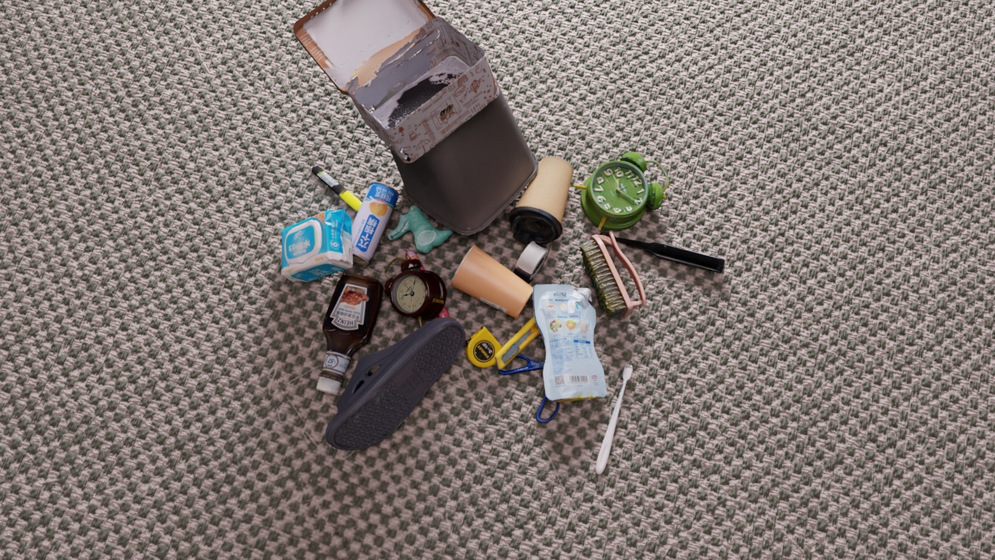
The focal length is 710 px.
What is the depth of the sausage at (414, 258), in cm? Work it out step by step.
Edges: (409, 248), (447, 317)
True span across the view ≈ 13.0 cm
Span in pixels = sqrt((447 - 409)^2 + (317 - 248)^2) = 79 px
Distance from the camera = focal length * true span / span in pixels = 710 * 13.0 / 79 = 116.8 cm
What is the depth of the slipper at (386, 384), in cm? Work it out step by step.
Edges: (443, 318), (333, 447)
True span across the view ≈ 26.6 cm
Span in pixels = sqrt((443 - 333)^2 + (447 - 318)^2) = 170 px
Distance from the camera = focal length * true span / span in pixels = 710 * 26.6 / 170 = 111.1 cm
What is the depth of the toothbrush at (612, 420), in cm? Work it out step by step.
Edges: (628, 364), (598, 474)
True span across the view ≈ 18.1 cm
Span in pixels = sqrt((628 - 598)^2 + (474 - 364)^2) = 114 px
Distance from the camera = focal length * true span / span in pixels = 710 * 18.1 / 114 = 112.7 cm
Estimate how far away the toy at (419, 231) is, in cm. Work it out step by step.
Edges: (400, 215), (442, 244)
True span across the view ≈ 8.5 cm
Span in pixels = sqrt((442 - 400)^2 + (244 - 215)^2) = 51 px
Distance from the camera = focal length * true span / span in pixels = 710 * 8.5 / 51 = 118.3 cm
